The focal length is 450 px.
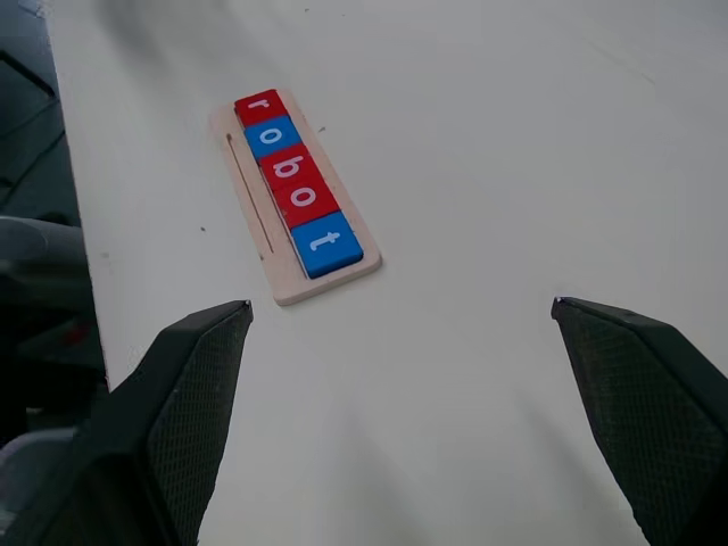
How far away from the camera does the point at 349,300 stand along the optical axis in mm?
228

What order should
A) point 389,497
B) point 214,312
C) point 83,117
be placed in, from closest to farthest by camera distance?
1. point 214,312
2. point 389,497
3. point 83,117

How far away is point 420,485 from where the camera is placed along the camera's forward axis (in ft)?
0.584

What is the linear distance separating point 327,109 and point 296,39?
0.289 feet

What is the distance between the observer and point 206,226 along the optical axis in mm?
262

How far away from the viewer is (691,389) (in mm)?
63

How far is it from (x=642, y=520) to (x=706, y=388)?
2.6 cm

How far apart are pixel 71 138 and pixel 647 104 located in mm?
391

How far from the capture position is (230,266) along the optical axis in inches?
9.72

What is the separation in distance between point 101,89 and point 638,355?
0.388m

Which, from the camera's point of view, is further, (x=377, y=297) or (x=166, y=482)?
(x=377, y=297)

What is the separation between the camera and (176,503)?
63 millimetres

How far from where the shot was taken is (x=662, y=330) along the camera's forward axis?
0.075 m

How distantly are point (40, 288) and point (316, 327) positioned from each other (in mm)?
361

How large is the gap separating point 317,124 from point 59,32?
0.885ft

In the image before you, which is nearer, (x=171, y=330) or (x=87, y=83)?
(x=171, y=330)

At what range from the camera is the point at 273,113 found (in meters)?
0.288

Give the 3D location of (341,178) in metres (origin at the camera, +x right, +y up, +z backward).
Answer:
(-0.010, 0.057, -0.269)

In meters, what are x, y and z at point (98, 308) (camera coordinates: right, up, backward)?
(-0.139, -0.019, -0.238)

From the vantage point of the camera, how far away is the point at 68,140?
309 millimetres

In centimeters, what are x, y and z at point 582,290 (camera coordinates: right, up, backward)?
(11.0, -0.9, -21.7)

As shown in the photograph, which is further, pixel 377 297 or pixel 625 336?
pixel 377 297

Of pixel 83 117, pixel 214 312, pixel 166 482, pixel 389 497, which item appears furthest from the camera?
pixel 83 117
